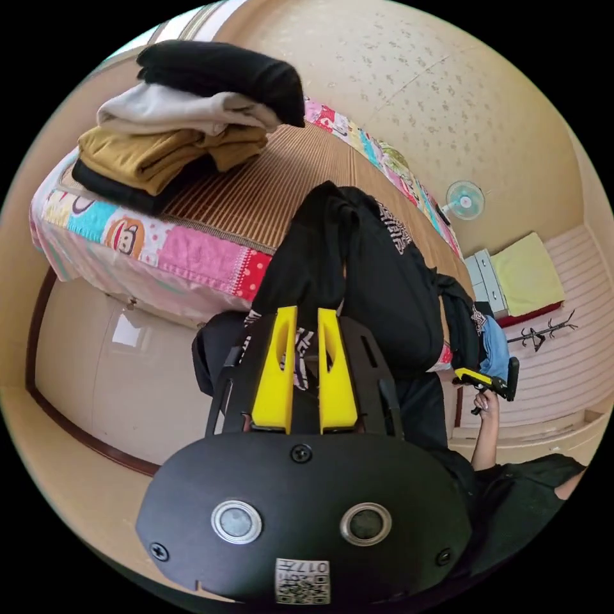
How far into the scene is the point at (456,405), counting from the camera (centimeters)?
176.1 centimeters
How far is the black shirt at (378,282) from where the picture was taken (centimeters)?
36.0 centimeters
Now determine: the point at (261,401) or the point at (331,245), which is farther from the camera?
the point at (331,245)
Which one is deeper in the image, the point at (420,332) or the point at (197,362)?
the point at (420,332)
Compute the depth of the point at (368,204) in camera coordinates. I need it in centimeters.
40.2 centimeters
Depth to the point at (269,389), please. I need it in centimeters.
7.2 centimeters
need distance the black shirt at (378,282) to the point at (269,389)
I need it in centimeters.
34.4 centimeters
